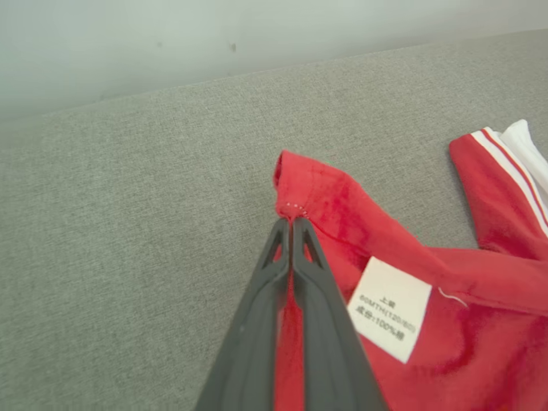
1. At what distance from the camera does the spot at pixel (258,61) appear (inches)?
Estimated at 15.3 inches.
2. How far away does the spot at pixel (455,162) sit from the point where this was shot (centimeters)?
It's about 20.4 centimeters away.
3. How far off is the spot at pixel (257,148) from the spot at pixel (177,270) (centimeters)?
Approximately 9.5 centimeters.
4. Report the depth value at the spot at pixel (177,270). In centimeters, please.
It's 15.8 centimeters away.
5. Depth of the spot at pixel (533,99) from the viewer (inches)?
About 9.7 inches from the camera.
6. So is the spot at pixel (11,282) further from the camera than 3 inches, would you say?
Yes
